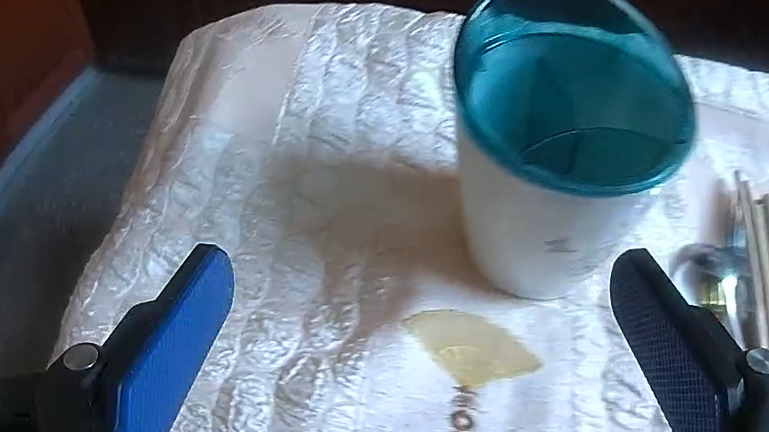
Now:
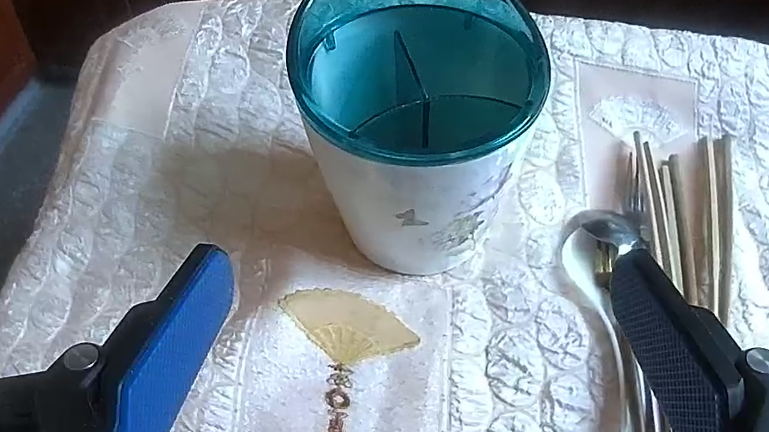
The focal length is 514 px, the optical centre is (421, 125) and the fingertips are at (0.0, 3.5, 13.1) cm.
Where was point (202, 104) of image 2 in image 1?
[316, 112]
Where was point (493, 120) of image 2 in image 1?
[644, 155]
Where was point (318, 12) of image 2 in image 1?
[476, 33]
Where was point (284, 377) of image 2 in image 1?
[408, 398]
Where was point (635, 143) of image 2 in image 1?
[735, 181]
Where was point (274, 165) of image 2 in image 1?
[393, 181]
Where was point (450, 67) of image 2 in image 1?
[597, 99]
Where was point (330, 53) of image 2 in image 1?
[483, 74]
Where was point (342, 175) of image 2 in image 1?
[489, 198]
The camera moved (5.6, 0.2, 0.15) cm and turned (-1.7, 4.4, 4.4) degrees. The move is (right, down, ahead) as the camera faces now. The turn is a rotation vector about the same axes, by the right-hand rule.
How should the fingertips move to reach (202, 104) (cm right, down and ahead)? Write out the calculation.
Same point in image 1: (316, 112)
Lens distortion: too large to triangulate
Depth ≈ 34.3 cm
Right of the camera ≈ -15.6 cm
Down from the camera ≈ -1.5 cm
Offset = (right, down, depth) - fingertips = (-15.6, -1.5, 34.3) - (0.0, 3.5, 13.1) = (-15.6, -5.0, 21.2) cm
Would the fingertips close on that exact spot? no
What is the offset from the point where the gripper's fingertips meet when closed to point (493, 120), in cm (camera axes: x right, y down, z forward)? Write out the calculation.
Same point in image 1: (644, 155)
Lens distortion: too large to triangulate
Depth ≈ 23.6 cm
Right of the camera = (x - centre x) × depth / focal length = (493 - 421) × 23.6 / 514 = 3.3 cm
Down from the camera = (y - centre y) × depth / focal length = (120 - 125) × 23.6 / 514 = -0.2 cm
Offset = (right, down, depth) - fingertips = (3.3, -0.2, 23.6) - (0.0, 3.5, 13.1) = (3.3, -3.7, 10.5) cm
Would the fingertips close on that exact spot? no
